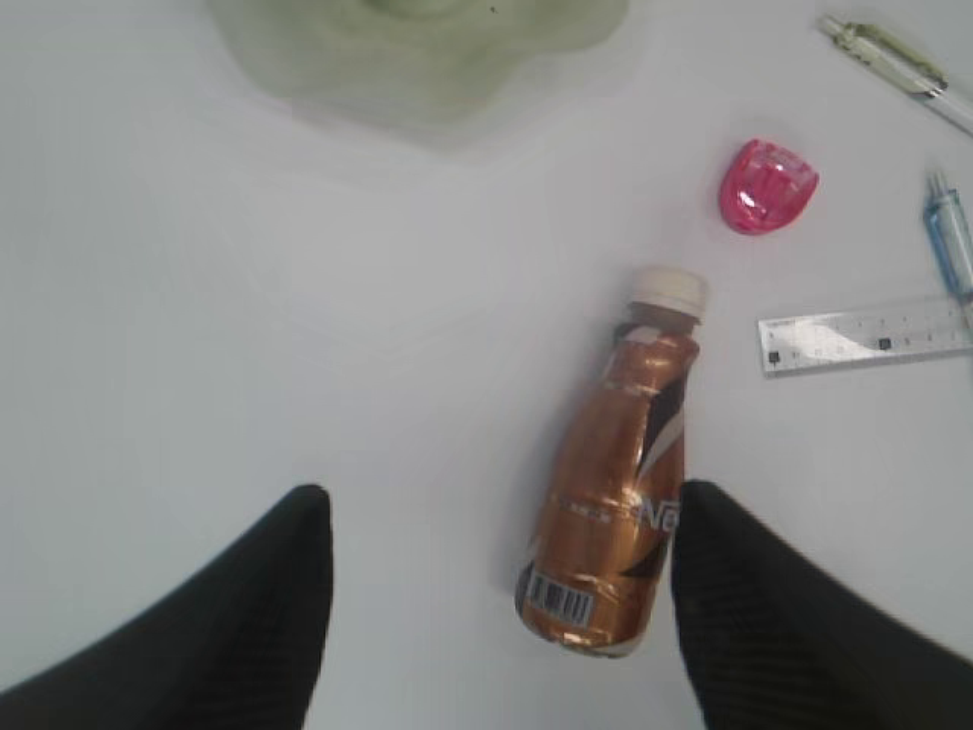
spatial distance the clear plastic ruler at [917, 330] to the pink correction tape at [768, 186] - 98 millimetres.
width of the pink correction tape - 37 millimetres.
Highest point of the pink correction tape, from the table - 16 millimetres.
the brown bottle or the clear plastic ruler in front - The brown bottle.
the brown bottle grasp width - 52 millimetres.
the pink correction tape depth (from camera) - 340 millimetres.
